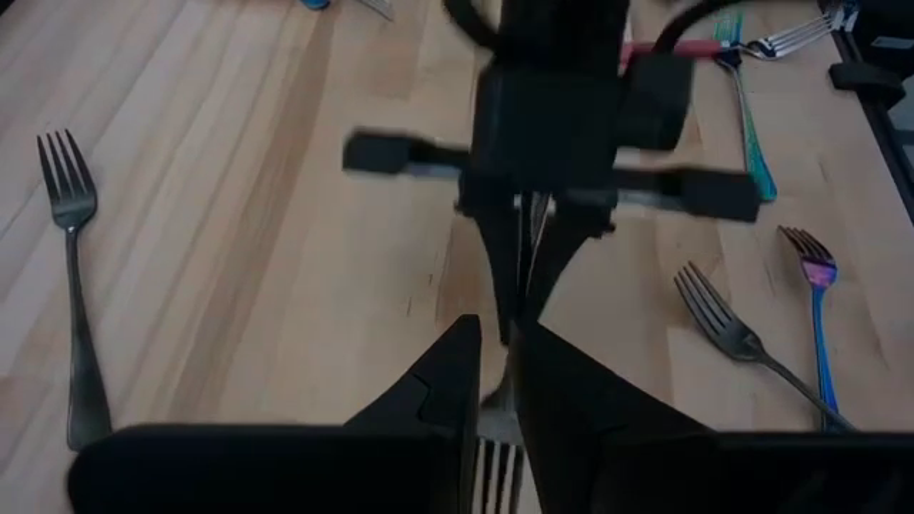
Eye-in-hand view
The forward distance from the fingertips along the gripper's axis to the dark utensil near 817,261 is 19cm.
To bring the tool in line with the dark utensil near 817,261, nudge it right.
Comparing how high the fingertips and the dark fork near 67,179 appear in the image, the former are lower.
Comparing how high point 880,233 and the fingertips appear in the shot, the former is higher.
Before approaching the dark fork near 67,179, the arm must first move 27cm to the left and 0cm up.
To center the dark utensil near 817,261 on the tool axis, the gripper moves 22cm to the right and 5cm down.
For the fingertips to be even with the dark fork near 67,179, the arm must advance 21cm.
